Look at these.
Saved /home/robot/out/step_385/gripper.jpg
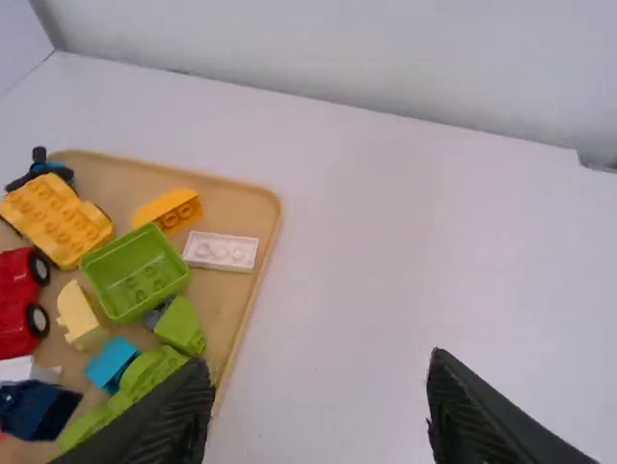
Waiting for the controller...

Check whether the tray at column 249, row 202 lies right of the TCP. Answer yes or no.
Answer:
No
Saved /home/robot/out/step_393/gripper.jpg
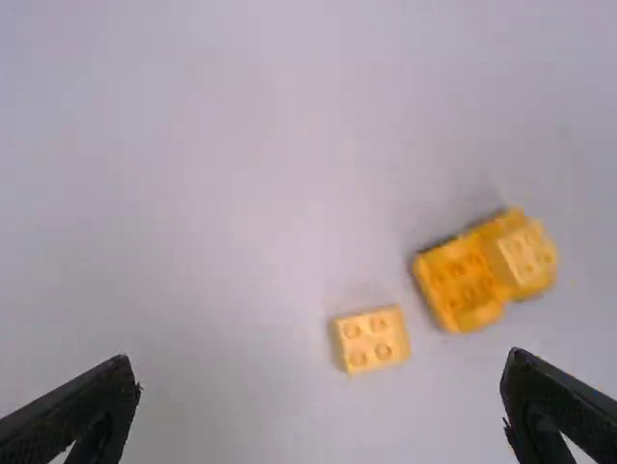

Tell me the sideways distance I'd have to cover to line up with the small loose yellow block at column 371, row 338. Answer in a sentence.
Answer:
Centering the tool tip on the small loose yellow block at column 371, row 338 calls for a sideways translation of 32 mm to the right.
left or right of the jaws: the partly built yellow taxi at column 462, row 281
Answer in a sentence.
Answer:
Relative to the end effector, the partly built yellow taxi at column 462, row 281 falls on the right.
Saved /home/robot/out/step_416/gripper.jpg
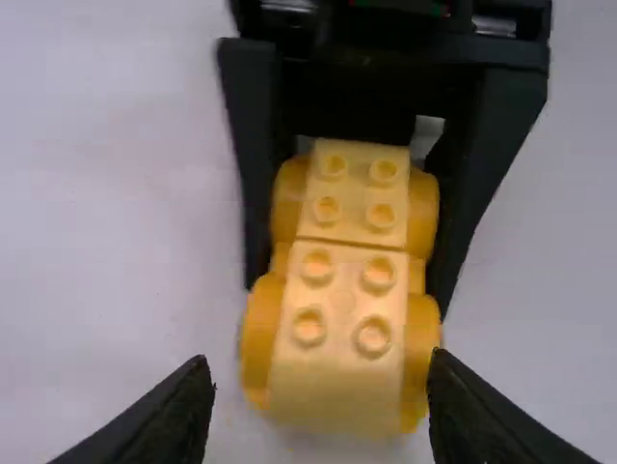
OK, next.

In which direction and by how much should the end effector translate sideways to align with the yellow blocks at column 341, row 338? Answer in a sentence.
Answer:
The sideways correction needed to align the end effector with the yellow blocks at column 341, row 338 is 6 mm to the right.
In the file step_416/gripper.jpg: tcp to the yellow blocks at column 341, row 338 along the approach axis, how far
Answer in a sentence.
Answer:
Along the tool axis, the yellow blocks at column 341, row 338 sits beyond the tool tip by 11 mm.
